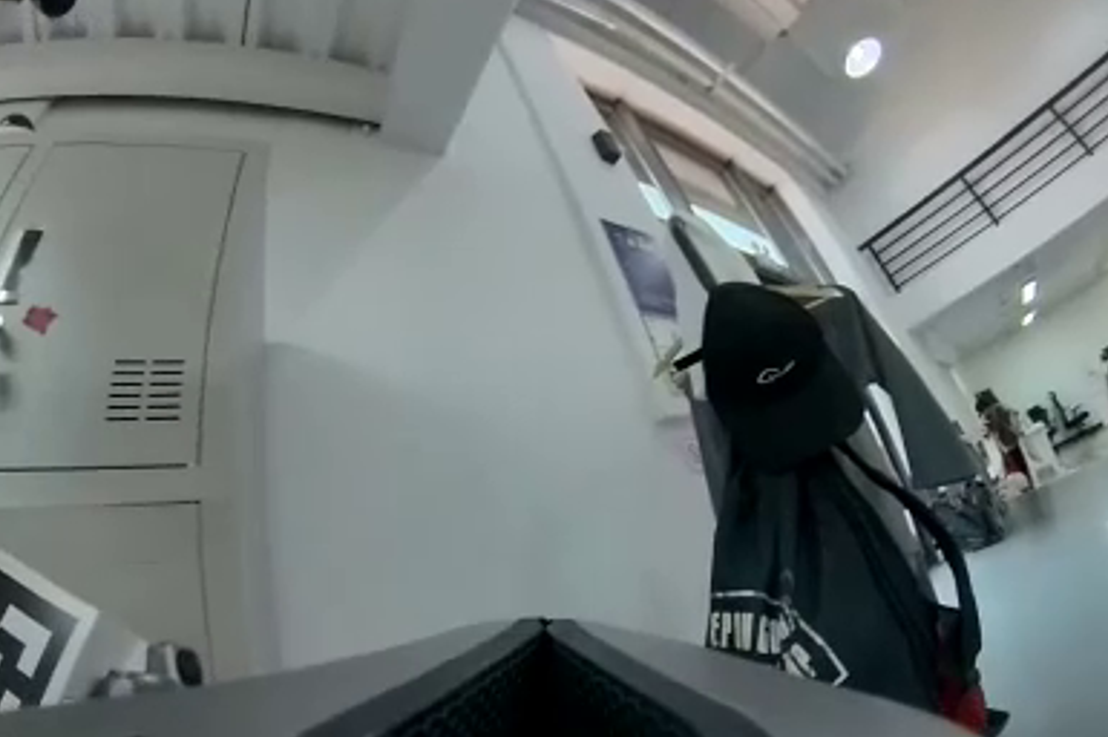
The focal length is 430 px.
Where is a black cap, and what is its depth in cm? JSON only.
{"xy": [784, 401], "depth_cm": 49.1}
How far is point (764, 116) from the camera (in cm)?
395.6
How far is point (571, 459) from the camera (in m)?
1.068
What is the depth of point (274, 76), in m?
1.018
